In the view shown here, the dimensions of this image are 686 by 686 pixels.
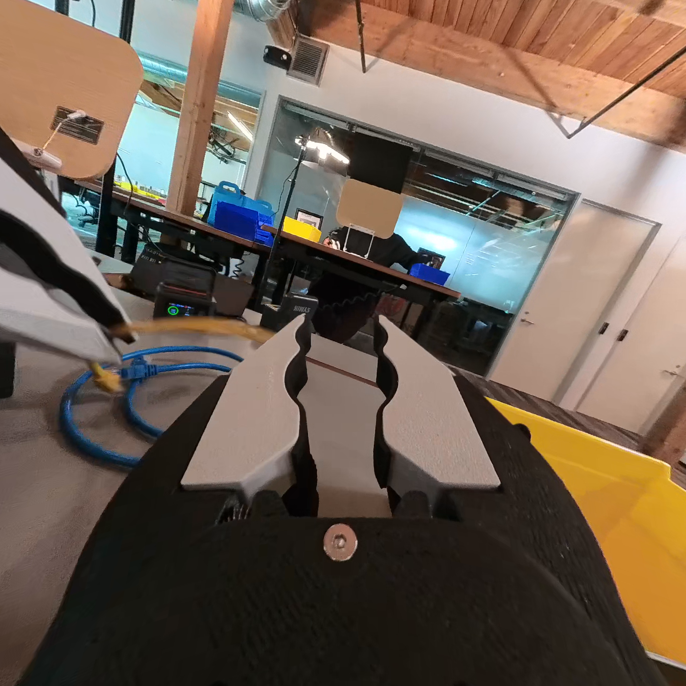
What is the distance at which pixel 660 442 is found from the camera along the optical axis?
252.0 centimetres

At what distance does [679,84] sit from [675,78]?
8.3 centimetres

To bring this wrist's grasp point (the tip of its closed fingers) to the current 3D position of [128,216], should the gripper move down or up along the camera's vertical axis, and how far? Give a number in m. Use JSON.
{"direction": "up", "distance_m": 0.786}

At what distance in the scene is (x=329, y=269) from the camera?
1.70 m

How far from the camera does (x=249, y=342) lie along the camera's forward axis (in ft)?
1.51

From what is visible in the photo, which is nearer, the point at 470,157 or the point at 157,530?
the point at 157,530

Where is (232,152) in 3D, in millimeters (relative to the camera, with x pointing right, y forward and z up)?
(-1491, 3880, 2570)

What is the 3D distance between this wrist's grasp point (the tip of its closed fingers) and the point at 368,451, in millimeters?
188

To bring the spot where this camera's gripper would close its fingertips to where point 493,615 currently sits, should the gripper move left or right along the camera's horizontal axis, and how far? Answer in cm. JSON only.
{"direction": "right", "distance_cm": 2.2}

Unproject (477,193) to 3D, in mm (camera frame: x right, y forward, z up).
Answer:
(1641, 3511, 1824)

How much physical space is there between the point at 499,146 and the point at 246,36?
3185mm

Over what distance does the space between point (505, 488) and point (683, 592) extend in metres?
0.26

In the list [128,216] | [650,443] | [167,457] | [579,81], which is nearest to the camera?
[167,457]

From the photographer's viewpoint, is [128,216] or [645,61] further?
[645,61]

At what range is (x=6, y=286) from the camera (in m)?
0.11

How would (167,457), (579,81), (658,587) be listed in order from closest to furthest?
1. (167,457)
2. (658,587)
3. (579,81)

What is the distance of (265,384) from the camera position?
9.1 centimetres

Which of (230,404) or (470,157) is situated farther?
(470,157)

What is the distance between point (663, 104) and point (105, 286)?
5018mm

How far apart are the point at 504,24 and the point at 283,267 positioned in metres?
3.32

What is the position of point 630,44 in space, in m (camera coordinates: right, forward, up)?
(2.580, 2.583, 2.676)

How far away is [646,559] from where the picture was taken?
0.21 metres

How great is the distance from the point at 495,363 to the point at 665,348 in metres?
1.99

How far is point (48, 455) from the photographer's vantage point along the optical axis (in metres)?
0.18

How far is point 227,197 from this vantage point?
2.04 m

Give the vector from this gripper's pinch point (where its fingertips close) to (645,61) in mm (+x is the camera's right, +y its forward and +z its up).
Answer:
(2817, 2530, 2610)

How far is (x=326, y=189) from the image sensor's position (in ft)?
12.15
